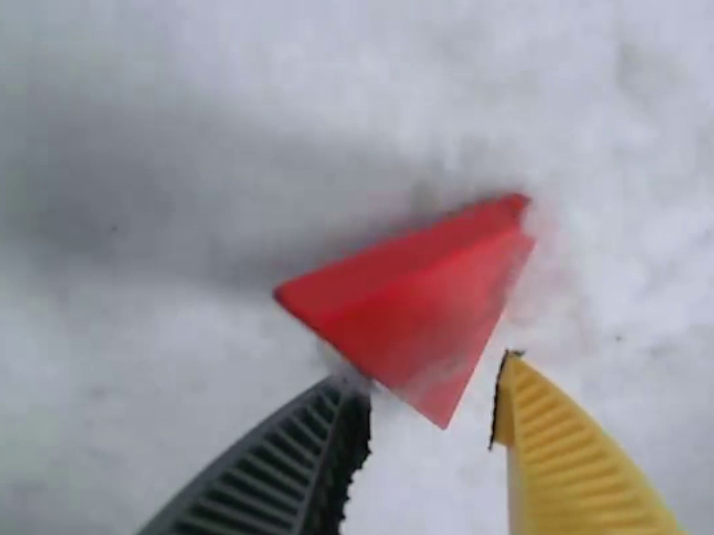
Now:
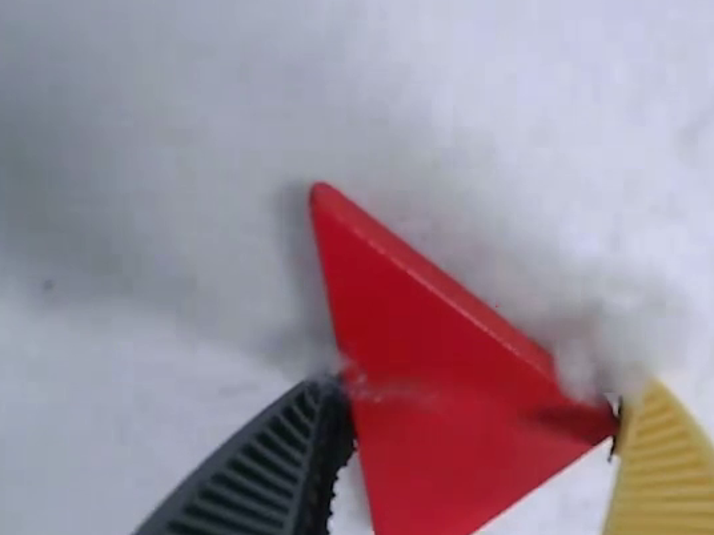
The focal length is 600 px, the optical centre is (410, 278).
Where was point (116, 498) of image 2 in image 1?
[254, 403]
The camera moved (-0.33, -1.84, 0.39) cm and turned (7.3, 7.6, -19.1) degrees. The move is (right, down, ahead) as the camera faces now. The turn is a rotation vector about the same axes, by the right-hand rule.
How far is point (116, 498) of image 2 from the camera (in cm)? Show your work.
Match in image 1: (254, 403)
Lens distortion: small
With the camera's turn undone = (254, 403) rotated by (-7.3, -7.6, 19.1) degrees = (112, 415)
Disparity in y = 415 - 498 = -83 px
Pixels from centre = 415 - 278 = 137 px
Depth = (focal length · move down - pixels from centre · move ahead) / disparity = (600 · (-1.84) - 137 · 0.39) / (-83) = (-1104 - 53.43) / (-83) = -1157.43 / (-83) = 13.9 cm
